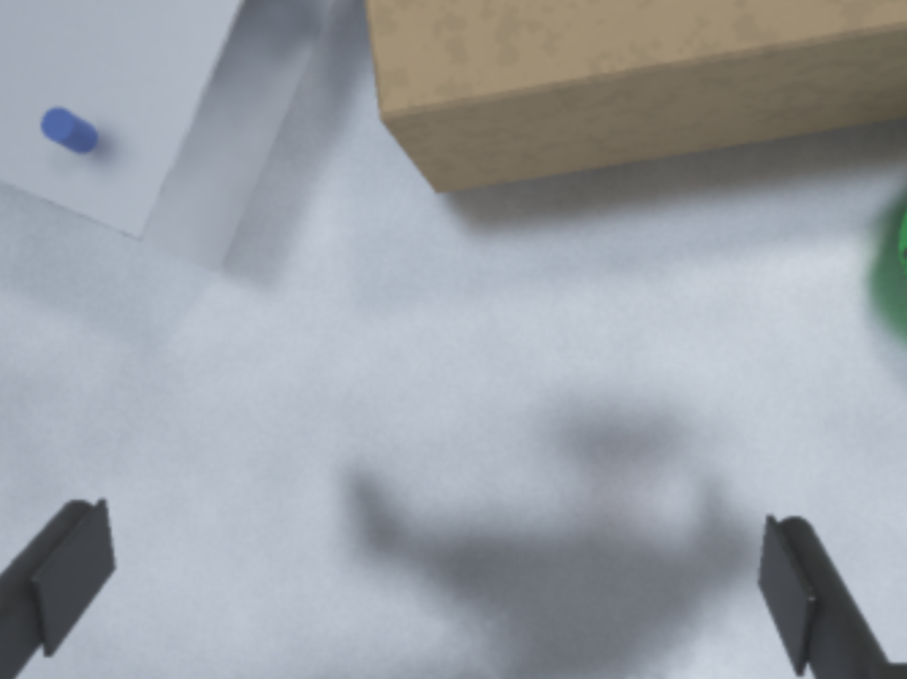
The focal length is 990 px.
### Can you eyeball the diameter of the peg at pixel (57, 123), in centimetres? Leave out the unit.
0.6

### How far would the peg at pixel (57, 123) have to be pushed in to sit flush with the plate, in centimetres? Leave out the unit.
0.8

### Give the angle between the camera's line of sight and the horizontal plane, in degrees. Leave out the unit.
79

